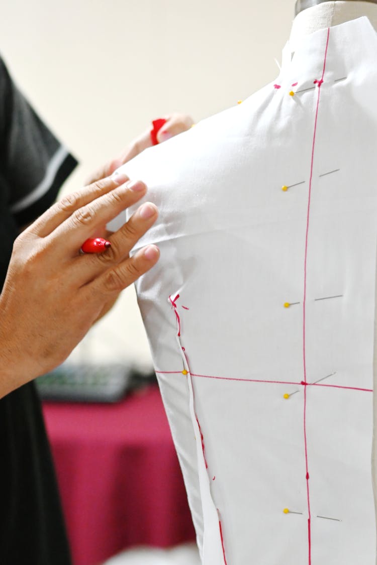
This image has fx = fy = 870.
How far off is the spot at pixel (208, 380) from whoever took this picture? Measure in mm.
651 millimetres

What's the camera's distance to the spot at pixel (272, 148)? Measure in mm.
629 millimetres

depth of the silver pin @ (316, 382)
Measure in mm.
624 millimetres

